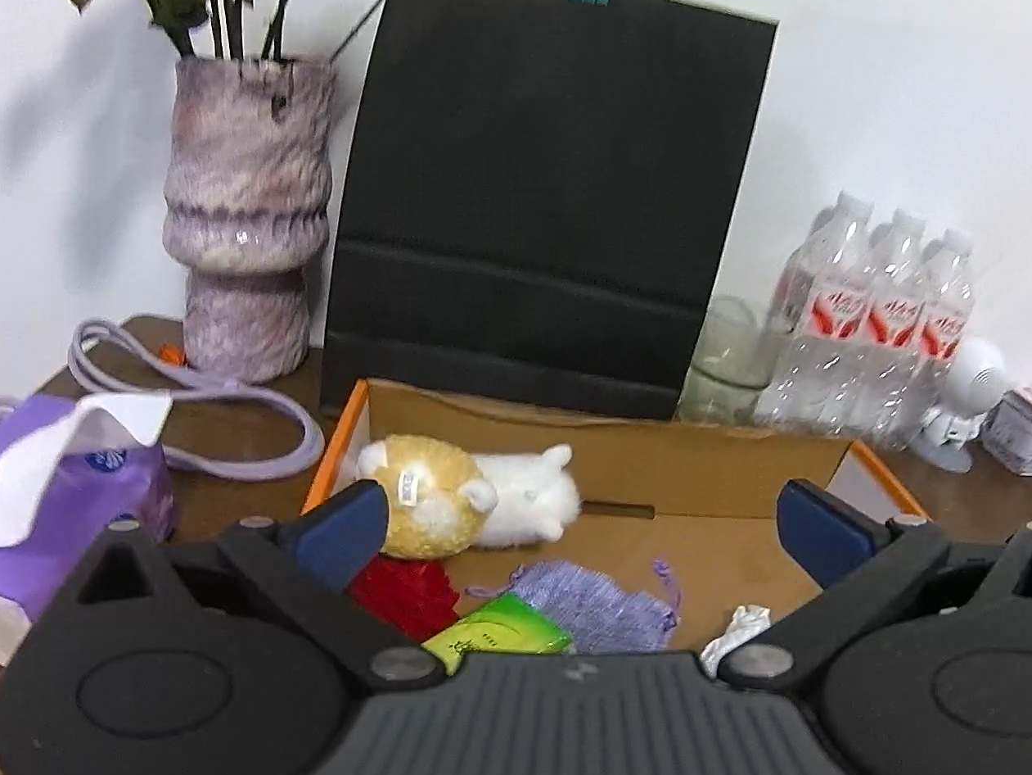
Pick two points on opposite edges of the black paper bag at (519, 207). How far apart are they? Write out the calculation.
Real span ~ 24.5 cm
Edge pixels: (347, 171), (721, 250)
Span in the image = sqrt((721 - 347)**2 + (250 - 171)**2) = 382 px
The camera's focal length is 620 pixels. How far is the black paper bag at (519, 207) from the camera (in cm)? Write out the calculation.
Depth = focal length * real span / span in the image = 620 * 24.5 / 382 = 39.8 cm
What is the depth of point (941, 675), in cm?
5.0
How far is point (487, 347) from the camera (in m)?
0.411
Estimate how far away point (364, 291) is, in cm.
38.5
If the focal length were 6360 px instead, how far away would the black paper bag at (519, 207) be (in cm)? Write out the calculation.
Depth = focal length * real span / span in the image = 6360 * 24.5 / 382 = 407.9 cm
